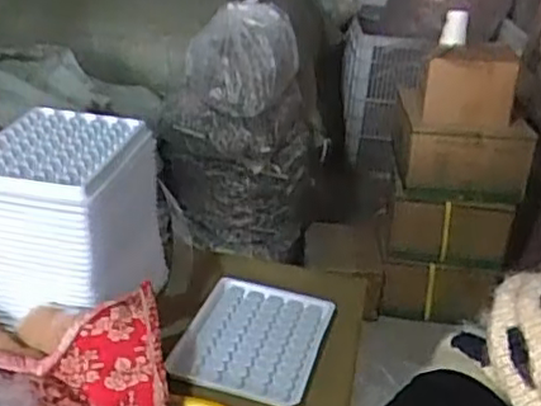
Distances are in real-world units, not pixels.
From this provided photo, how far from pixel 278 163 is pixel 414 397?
1.494 meters

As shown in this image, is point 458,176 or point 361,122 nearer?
point 458,176

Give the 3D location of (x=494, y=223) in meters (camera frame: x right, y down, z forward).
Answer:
(0.574, 0.054, 1.873)

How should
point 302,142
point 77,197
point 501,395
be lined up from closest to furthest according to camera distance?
1. point 501,395
2. point 77,197
3. point 302,142

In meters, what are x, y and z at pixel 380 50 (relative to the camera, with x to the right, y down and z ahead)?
(0.396, -0.548, 2.648)

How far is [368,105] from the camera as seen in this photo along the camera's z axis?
2.816 m

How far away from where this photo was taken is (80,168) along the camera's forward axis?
0.447 metres

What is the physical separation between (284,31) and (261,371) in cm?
133.5

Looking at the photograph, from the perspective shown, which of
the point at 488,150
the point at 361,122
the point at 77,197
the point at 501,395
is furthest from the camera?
the point at 361,122

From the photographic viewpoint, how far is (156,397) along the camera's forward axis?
0.416m

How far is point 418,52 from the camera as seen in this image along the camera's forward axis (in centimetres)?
278.3

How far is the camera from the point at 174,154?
71.48 inches

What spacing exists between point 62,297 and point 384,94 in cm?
241.3

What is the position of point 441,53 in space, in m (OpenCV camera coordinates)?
(0.412, -0.359, 1.783)

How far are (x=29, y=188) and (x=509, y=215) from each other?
1650mm

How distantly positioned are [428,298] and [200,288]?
1439 millimetres

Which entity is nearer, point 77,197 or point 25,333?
point 77,197

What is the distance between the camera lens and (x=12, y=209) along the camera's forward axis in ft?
1.421

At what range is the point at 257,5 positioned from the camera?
174.0cm

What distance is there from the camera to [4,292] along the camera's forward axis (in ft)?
1.544

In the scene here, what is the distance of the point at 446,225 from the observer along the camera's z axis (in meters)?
1.839

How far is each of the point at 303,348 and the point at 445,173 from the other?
1312mm

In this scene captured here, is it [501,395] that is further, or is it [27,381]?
[27,381]
